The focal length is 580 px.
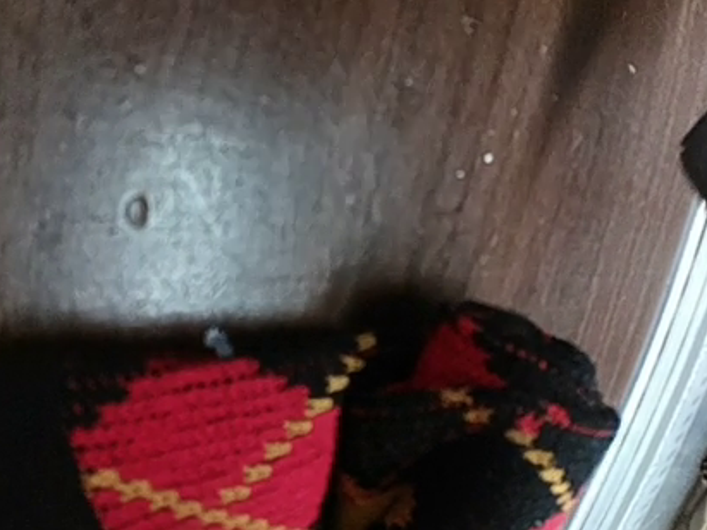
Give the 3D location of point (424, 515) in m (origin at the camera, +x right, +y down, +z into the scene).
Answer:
(0.009, 0.031, 0.067)

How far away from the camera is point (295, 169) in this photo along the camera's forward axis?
0.206 feet

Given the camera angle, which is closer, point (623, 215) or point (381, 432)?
point (381, 432)

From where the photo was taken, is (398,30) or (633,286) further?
(633,286)

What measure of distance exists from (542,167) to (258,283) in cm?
5.6

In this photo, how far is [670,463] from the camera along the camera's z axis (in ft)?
0.893

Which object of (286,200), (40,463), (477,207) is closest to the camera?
(40,463)

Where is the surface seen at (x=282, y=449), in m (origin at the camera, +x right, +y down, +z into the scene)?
(-0.008, 0.020, 0.060)

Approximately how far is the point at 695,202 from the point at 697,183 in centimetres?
9.4

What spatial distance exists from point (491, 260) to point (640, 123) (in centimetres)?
5.6

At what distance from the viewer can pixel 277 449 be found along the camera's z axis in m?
0.060

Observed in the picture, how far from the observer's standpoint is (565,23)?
0.086m

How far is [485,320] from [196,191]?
4.2cm

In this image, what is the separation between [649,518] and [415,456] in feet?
1.063

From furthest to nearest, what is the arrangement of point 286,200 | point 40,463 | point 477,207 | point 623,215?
1. point 623,215
2. point 477,207
3. point 286,200
4. point 40,463

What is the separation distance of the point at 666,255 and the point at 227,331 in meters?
0.141

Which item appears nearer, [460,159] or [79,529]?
[79,529]

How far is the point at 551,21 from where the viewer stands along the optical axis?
83 mm

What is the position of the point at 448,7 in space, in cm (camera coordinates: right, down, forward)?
(1.2, -3.3, 6.9)

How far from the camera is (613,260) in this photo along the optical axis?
0.128m

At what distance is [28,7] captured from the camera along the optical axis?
0.039 meters

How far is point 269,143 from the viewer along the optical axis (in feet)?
0.195

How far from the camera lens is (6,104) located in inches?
1.62
